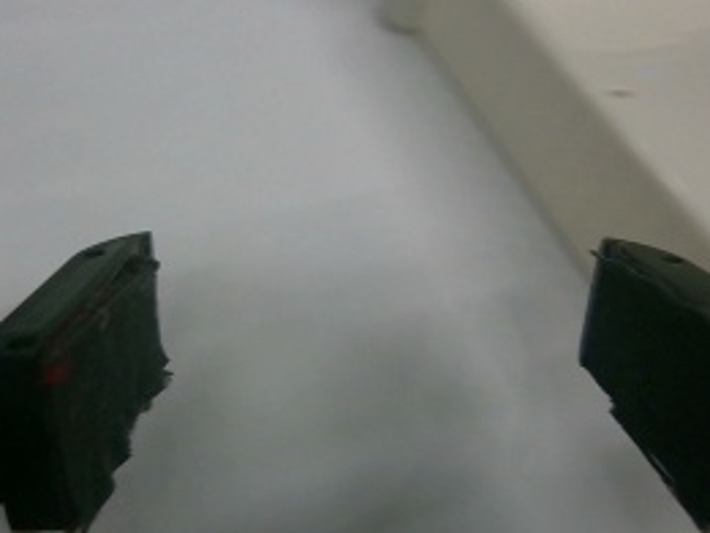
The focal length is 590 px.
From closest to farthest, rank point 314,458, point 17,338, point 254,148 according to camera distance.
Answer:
1. point 17,338
2. point 314,458
3. point 254,148

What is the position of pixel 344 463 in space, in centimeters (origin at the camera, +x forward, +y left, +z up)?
(12.9, 0.3, -4.3)

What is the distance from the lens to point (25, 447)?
6.3cm

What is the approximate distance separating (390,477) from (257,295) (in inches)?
2.08

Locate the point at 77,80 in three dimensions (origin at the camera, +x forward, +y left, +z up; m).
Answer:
(0.171, 0.084, 0.056)

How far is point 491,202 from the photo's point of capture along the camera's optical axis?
0.609 feet

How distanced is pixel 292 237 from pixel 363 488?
6.5 centimetres

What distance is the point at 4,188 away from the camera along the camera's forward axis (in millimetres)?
149

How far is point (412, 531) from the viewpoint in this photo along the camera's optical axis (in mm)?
125

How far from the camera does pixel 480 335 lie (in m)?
0.157

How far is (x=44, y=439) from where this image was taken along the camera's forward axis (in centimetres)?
6.2

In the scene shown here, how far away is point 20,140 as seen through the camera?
0.158m

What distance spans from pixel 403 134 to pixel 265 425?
10.7 cm

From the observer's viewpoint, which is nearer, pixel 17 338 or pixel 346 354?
pixel 17 338

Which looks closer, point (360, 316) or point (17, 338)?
point (17, 338)

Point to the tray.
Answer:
(542,131)

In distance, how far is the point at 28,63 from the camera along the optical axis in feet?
0.570
